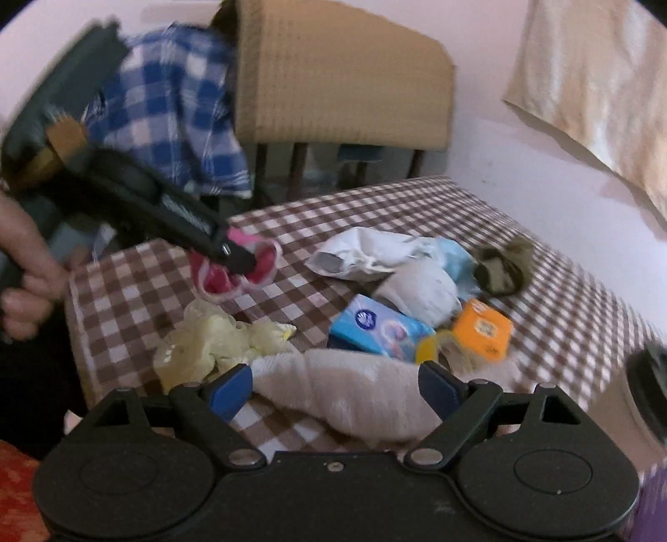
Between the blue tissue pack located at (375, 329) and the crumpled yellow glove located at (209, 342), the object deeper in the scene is the blue tissue pack.
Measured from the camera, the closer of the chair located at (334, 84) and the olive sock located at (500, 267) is the olive sock.
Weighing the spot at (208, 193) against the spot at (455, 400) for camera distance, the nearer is the spot at (455, 400).
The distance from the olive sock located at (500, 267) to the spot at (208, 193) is 70.9 cm.
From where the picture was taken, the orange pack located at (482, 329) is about 25.0 cm away.
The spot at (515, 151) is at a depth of 89.2 cm.
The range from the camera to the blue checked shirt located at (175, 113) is 57.6 cm.
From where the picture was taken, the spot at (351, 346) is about 22.6 cm away.
